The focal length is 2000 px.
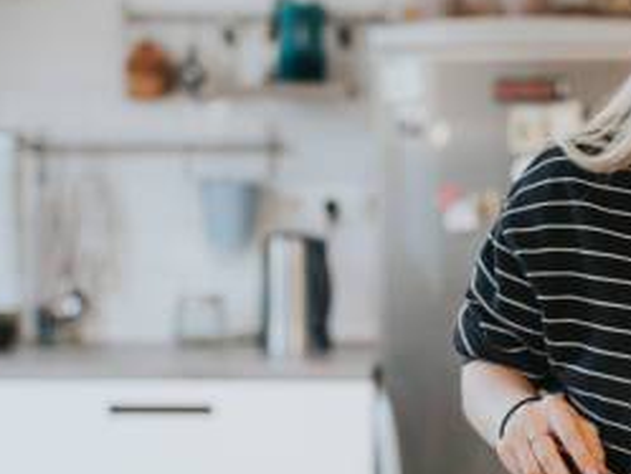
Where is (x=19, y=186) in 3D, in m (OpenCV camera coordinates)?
(-0.76, -0.13, 5.27)

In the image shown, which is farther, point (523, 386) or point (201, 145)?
point (201, 145)

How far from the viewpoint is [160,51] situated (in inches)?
202

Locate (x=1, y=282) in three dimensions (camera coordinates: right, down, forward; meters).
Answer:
(-0.81, 0.12, 5.30)

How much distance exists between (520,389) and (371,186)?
116 inches

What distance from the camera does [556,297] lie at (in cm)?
221

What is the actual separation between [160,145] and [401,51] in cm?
85

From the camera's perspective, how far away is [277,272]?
4717 mm

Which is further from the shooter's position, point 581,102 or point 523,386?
point 581,102

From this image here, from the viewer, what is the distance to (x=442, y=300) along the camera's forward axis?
4615mm

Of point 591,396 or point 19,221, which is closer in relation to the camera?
point 591,396

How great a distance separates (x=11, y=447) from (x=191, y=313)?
742 millimetres

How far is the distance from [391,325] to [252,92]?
2.51ft

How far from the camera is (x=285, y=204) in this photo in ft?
16.9

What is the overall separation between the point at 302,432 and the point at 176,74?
3.79ft

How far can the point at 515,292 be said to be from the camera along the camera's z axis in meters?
2.23

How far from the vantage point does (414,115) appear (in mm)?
4623

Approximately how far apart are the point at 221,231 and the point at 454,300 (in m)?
0.77

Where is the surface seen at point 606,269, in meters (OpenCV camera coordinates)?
(0.32, 0.04, 2.18)

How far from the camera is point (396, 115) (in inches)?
182

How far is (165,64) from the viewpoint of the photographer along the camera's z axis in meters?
5.12
